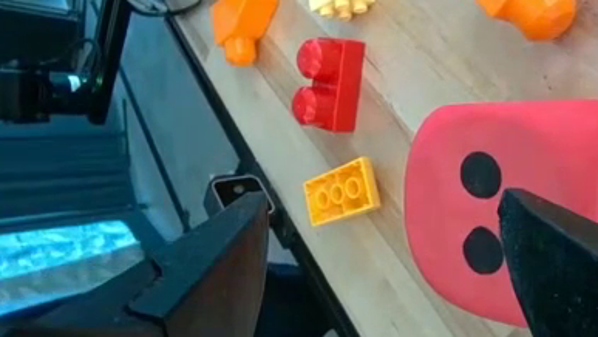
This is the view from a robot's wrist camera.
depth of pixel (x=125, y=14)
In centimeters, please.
73.2 cm
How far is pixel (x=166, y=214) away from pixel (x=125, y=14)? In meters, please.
2.334 m
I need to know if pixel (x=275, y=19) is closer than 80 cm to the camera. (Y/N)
Y
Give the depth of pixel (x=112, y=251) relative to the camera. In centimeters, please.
278.2 cm
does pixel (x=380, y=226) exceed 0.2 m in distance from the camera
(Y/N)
Y
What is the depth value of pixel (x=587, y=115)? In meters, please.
0.161 m
